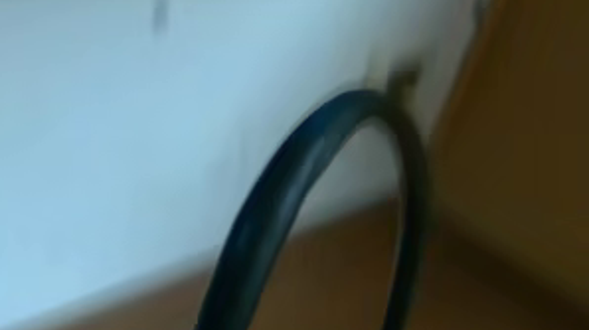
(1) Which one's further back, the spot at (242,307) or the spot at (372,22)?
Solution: The spot at (372,22)
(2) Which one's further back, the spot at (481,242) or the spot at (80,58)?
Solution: The spot at (481,242)
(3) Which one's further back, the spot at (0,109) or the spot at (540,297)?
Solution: The spot at (540,297)
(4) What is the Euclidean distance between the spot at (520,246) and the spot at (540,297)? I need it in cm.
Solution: 7.8 cm
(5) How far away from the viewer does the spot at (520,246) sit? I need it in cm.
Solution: 97.6 cm
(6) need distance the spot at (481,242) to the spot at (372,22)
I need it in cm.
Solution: 42.2 cm
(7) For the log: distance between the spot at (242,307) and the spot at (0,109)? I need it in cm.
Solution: 44.6 cm
